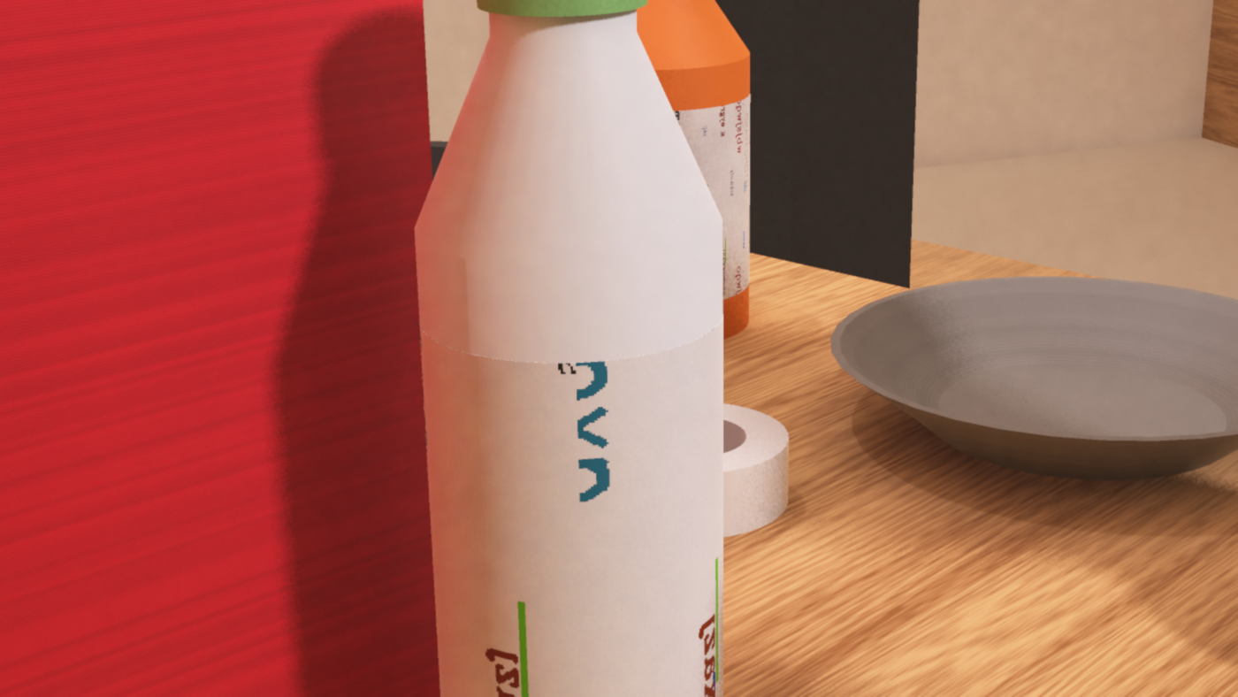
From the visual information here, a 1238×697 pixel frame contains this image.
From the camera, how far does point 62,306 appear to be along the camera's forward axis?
1.033ft

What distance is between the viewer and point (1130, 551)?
474 mm

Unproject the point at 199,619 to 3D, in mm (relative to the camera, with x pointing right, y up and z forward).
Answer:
(-81, -52, 349)

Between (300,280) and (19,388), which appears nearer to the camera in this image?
(19,388)

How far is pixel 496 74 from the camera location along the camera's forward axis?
0.31 m

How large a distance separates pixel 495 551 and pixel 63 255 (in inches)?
3.60

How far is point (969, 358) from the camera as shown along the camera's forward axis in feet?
1.97

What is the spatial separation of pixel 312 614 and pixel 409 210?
0.08 metres

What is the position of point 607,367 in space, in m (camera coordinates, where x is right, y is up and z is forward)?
(-0.002, -0.003, 0.311)

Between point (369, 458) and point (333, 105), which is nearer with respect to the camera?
point (333, 105)

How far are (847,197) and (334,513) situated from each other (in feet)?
4.84

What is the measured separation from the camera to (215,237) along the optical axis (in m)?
0.33

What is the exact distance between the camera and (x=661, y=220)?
0.31 metres

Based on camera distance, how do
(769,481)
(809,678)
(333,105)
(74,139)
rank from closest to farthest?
(74,139) < (333,105) < (809,678) < (769,481)

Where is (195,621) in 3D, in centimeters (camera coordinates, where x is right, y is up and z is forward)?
(-8.1, -5.3, 34.8)

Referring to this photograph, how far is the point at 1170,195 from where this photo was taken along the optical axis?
442.5cm

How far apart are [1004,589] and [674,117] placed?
188 mm

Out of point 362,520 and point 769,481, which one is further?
point 769,481

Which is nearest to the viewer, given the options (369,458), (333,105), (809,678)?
(333,105)

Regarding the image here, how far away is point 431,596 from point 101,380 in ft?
0.31

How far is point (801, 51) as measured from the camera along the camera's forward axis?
170.0 cm

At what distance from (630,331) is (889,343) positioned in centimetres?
29.1

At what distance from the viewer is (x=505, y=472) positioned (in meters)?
0.32
